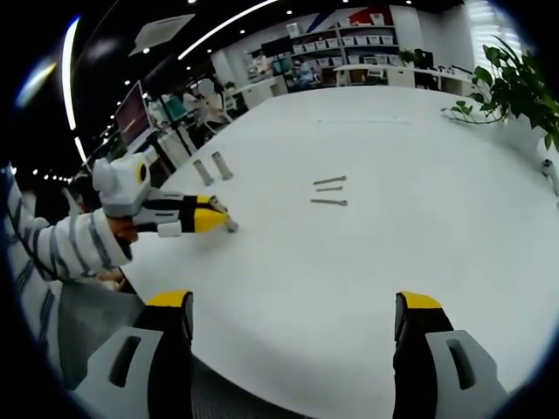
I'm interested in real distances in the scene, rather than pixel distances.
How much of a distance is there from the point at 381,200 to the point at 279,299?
181mm

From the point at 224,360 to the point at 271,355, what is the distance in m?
0.054

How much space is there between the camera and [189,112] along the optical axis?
1.529 m

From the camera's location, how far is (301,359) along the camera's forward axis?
130mm

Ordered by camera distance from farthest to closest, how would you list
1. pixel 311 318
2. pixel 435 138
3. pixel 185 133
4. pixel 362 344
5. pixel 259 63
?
pixel 259 63, pixel 185 133, pixel 435 138, pixel 311 318, pixel 362 344

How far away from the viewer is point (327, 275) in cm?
18.4

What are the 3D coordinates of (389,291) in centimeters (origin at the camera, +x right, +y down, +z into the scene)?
(9.9, 7.7, 15.0)

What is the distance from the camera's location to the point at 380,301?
0.147 metres

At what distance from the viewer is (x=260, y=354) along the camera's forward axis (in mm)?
141

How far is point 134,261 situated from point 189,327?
0.368 meters

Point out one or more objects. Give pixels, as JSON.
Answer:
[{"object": "striped sleeve", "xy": [65, 249]}]

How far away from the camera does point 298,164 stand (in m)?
0.348

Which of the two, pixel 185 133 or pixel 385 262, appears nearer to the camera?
pixel 385 262

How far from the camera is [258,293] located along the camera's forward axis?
0.625 feet

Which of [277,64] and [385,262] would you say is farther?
[277,64]

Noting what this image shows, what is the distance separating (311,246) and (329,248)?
2.2cm

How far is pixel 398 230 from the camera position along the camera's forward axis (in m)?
0.192

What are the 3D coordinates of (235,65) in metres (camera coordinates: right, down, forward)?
(-1.611, -4.502, 4.111)
